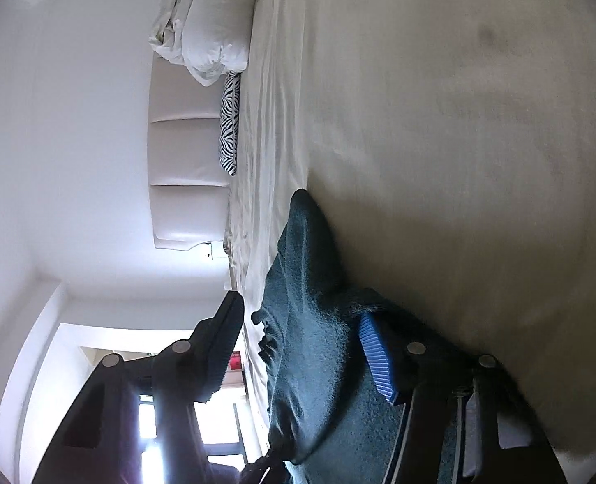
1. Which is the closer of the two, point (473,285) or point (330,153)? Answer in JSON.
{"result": "point (473,285)"}
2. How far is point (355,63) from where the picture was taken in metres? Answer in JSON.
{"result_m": 0.135}
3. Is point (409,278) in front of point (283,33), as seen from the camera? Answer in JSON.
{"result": true}
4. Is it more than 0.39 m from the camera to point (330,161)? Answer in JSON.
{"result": false}
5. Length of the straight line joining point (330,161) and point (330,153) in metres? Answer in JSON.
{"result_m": 0.006}
